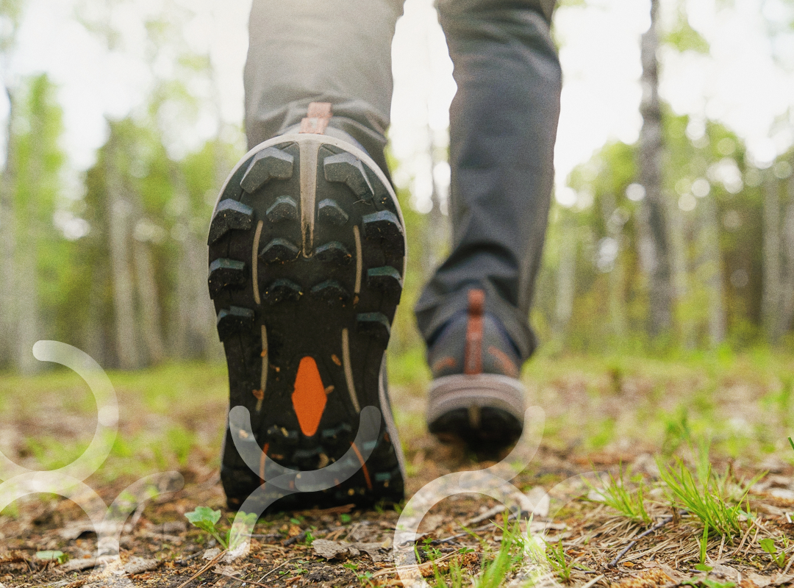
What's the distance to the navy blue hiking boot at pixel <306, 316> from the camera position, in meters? Roughly 0.395 meters.
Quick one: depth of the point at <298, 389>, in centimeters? Depth: 40.1 centimeters.
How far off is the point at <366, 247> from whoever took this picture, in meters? It's 0.388 meters away.
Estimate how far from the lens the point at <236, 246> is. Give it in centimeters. It's about 38.5 centimeters away.
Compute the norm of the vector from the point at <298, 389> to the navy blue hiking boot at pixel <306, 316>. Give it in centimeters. Roughly 4.8 centimeters.
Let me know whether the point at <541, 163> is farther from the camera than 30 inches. no
